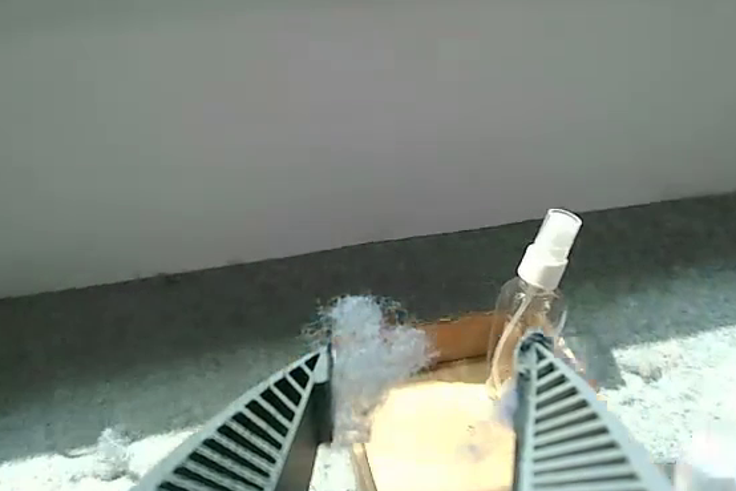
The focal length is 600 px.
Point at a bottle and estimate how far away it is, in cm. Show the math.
Pixel: (530, 302)
Edge pixels: (498, 299), (566, 311)
Apparent span = sqrt((566 - 498)^2 + (311 - 299)^2) = 69 px
Actual span: about 3.9 cm
Depth = focal length * actual span / apparent span = 600 * 3.9 / 69 = 33.9 cm
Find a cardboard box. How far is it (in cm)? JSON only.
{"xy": [433, 466], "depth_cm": 37.0}
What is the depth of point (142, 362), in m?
0.428
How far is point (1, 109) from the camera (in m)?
0.377
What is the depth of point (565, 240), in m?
0.321
